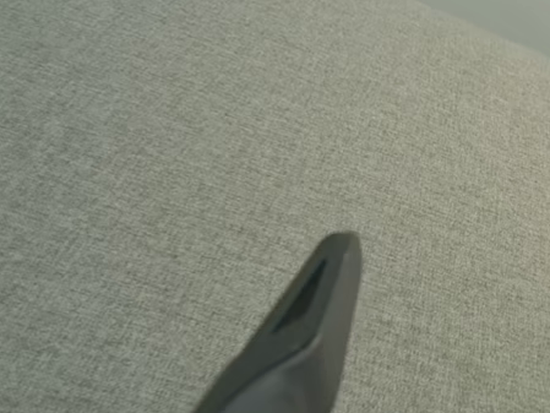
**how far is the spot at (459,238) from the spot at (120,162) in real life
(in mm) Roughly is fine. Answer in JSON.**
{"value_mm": 126}

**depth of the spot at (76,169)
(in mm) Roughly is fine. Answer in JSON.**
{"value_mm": 228}

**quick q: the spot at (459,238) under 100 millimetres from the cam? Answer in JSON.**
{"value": false}

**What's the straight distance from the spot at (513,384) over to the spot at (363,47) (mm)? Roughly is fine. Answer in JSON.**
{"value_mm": 200}

